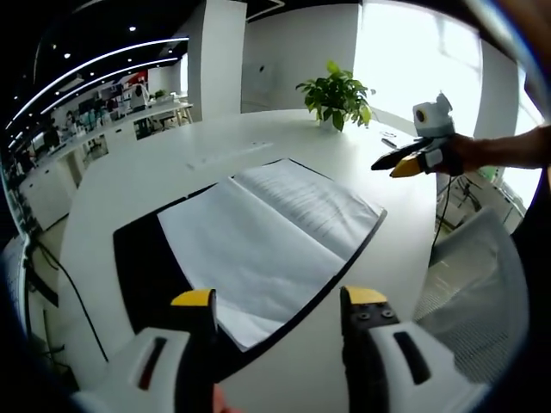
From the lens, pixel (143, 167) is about 46.4 cm away.
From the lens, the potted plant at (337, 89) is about 71.4 cm away.
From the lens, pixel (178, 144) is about 61.2 cm away.
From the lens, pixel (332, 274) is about 23.0 cm away.
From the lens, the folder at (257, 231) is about 28.5 cm away.
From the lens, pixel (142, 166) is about 47.0 cm away.
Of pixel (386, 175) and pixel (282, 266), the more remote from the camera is pixel (386, 175).
